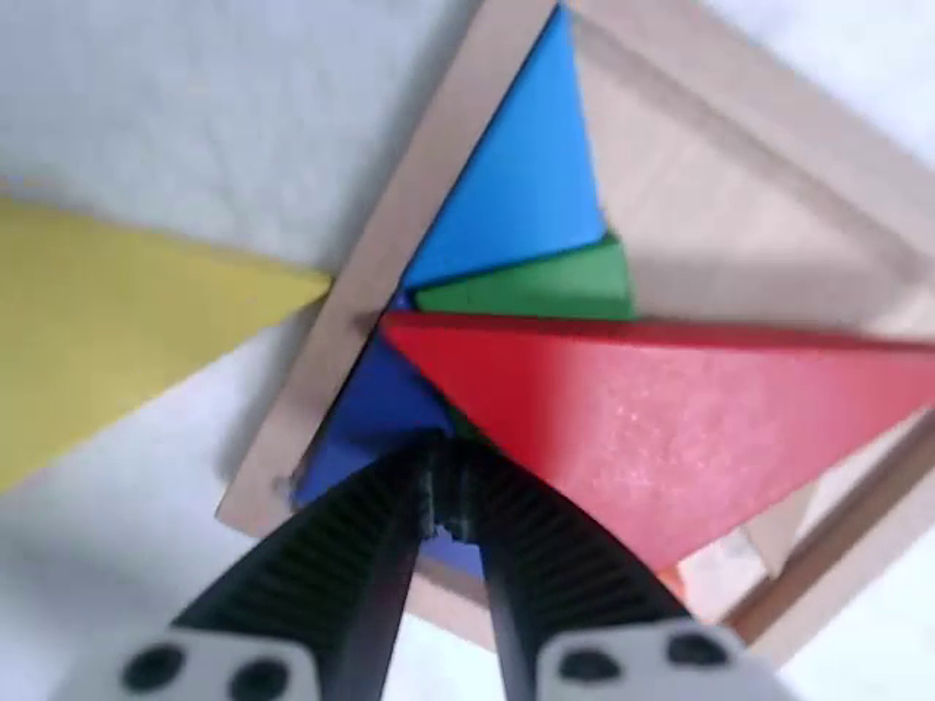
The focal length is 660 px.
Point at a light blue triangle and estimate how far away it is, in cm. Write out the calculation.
Pixel: (525, 175)
Edge pixels: (478, 145), (599, 214)
Apparent span = √((599 − 478)² + (214 − 145)²) = 139 px
Real span ≈ 2.2 cm
Distance = focal length × real span ÷ apparent span = 660 × 2.2 ÷ 139 = 10.4 cm
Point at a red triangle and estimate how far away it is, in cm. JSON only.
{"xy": [672, 424], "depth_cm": 10.7}
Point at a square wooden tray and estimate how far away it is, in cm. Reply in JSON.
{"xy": [415, 205], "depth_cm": 10.5}
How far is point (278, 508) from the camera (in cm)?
13.0
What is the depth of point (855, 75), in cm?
10.4
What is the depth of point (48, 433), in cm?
12.3
